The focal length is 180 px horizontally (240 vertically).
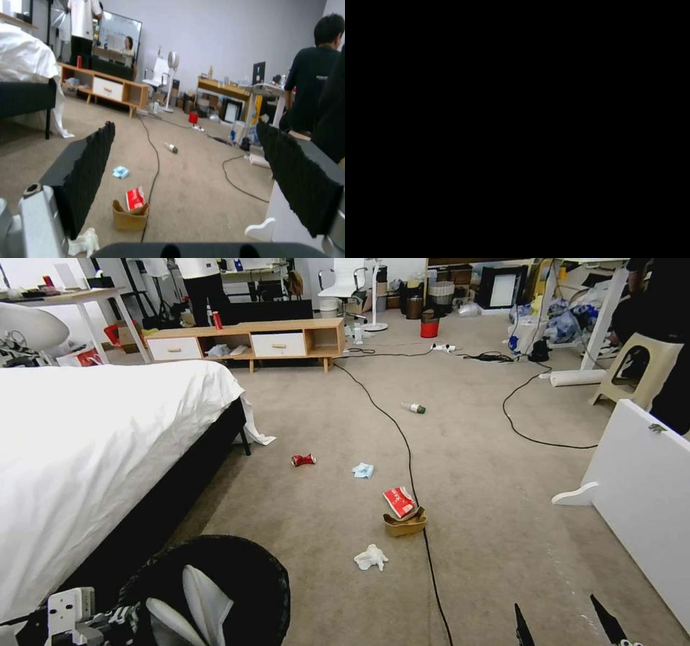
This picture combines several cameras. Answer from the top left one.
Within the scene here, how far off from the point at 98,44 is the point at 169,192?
11.649 feet

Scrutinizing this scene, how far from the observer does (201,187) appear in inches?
49.29

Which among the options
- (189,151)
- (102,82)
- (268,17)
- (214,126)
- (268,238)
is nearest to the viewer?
(268,238)

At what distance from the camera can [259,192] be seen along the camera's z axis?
1.410m

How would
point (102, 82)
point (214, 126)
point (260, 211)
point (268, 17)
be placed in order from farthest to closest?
point (268, 17) > point (214, 126) > point (102, 82) > point (260, 211)

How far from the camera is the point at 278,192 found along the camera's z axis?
91.2 centimetres

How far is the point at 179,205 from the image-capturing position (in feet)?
3.282

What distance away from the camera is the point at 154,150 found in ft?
5.429

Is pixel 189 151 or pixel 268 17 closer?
pixel 189 151

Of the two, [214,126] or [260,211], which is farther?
[214,126]

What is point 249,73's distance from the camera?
16.426 ft

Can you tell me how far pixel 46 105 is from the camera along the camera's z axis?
1.208 m

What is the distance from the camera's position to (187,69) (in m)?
5.177

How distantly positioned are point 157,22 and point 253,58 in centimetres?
288.0

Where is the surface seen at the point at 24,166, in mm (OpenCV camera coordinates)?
(-822, 150, 957)

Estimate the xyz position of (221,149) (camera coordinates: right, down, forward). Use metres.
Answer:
(0.620, 0.191, 2.250)

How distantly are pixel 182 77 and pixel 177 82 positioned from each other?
1.438 ft

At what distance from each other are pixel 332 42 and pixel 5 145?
2.546 m

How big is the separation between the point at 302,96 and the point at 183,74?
3.856 m

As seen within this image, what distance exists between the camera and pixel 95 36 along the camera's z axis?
12.048ft

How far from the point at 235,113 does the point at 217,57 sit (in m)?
1.483

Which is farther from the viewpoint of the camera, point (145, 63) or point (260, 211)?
point (145, 63)

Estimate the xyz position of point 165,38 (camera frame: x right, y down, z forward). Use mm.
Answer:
(-226, -2043, 5174)
